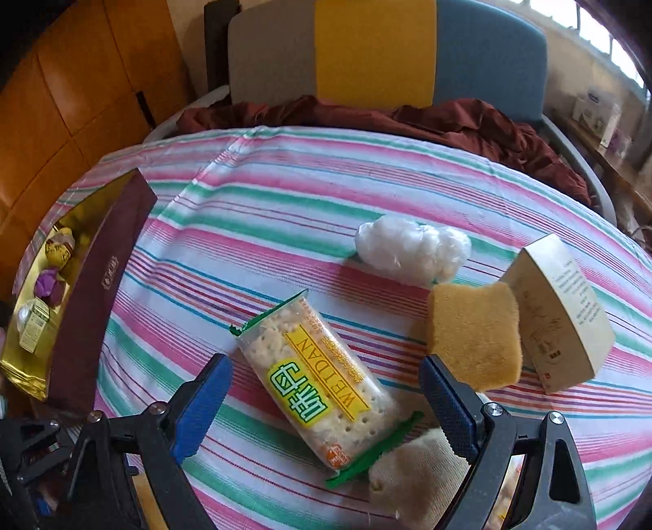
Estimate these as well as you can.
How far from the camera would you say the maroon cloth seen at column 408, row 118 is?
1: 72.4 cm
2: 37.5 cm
2: 37.5 cm

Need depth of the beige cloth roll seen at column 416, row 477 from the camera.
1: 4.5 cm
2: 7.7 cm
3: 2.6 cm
2: 7.7 cm

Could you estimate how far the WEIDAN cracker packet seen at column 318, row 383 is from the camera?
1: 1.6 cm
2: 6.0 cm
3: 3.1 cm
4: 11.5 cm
4: 11.5 cm

